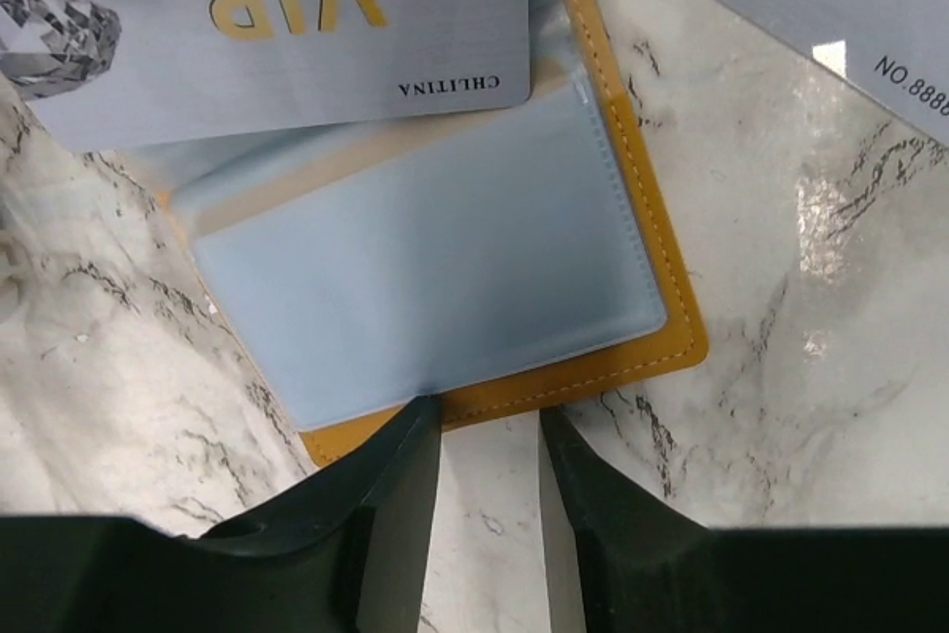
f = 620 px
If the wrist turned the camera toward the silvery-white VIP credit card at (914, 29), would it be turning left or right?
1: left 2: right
2: right
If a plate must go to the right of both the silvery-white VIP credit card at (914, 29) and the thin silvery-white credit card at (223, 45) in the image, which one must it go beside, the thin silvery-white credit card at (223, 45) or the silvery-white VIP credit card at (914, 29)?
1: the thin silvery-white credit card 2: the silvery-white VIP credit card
2: the silvery-white VIP credit card
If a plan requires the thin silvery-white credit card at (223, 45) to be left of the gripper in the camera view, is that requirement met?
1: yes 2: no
1: yes
